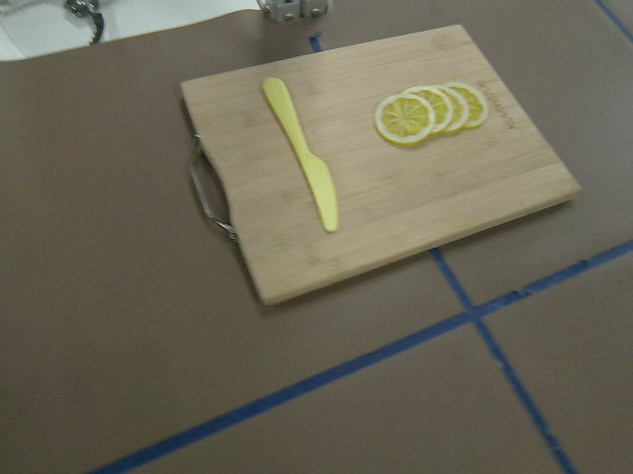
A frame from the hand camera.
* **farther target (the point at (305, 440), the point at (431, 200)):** The point at (431, 200).
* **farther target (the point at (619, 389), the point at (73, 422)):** The point at (619, 389).
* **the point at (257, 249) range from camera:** 15.1 inches.
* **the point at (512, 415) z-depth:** 14.5 inches.
